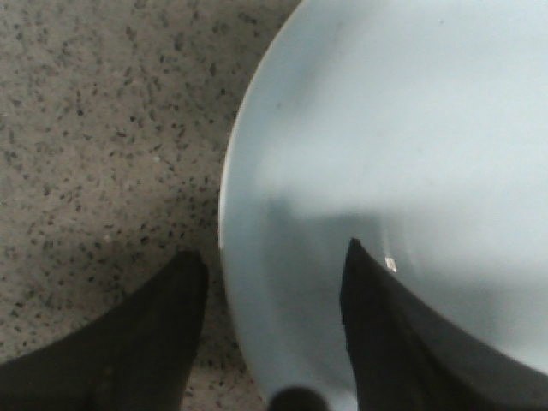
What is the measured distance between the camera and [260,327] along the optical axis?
123 millimetres

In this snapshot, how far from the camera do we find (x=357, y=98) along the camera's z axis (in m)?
0.13

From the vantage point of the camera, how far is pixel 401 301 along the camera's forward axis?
0.09 meters

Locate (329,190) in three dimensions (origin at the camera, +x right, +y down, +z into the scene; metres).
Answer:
(0.017, 0.001, 0.128)

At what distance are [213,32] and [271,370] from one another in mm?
104

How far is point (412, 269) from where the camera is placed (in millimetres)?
129

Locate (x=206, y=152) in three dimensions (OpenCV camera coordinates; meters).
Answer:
(-0.021, -0.011, 0.132)

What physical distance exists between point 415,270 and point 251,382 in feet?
0.20

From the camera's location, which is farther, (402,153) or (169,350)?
(402,153)

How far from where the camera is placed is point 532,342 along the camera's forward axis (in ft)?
0.42

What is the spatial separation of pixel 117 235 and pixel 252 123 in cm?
5.6

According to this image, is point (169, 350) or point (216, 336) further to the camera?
point (216, 336)

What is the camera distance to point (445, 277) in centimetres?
12.8

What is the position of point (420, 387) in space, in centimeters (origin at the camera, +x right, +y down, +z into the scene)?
(2.6, 3.6, 7.6)

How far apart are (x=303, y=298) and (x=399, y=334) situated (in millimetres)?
45

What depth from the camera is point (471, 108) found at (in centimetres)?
12.8

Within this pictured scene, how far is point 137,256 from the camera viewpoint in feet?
0.43

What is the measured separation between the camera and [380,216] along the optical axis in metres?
0.13

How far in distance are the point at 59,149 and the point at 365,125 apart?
9.6cm

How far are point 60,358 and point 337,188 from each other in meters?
0.09

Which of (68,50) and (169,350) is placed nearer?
(169,350)
